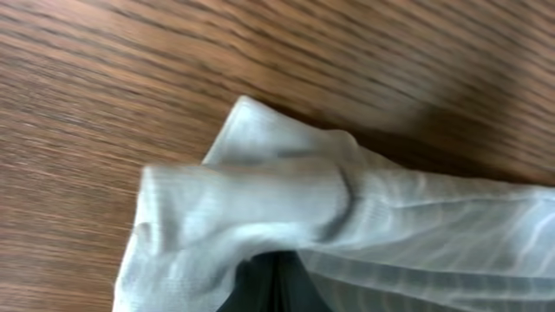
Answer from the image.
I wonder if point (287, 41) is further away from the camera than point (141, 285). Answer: Nope
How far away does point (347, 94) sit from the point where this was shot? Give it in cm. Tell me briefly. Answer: Estimated at 7.4 centimetres.
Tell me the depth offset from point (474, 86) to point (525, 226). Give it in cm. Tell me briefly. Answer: About 2.7 centimetres further away.
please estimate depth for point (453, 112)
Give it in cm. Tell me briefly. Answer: Looks like 8.0 centimetres.
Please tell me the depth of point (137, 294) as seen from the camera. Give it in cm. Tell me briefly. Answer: Looks like 9.6 centimetres.
